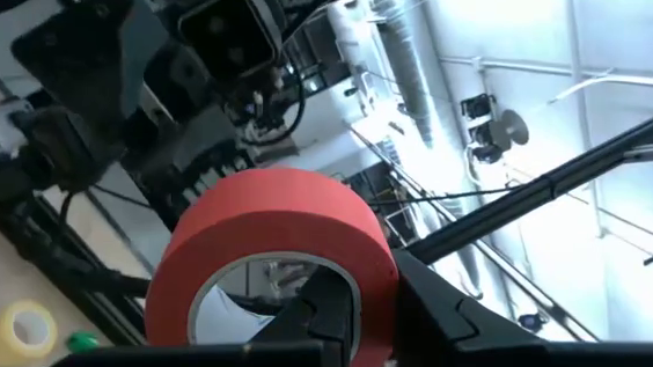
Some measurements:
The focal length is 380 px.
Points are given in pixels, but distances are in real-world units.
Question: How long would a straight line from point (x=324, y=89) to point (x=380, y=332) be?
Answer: They're about 4905 mm apart.

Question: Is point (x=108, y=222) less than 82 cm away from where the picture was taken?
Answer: yes

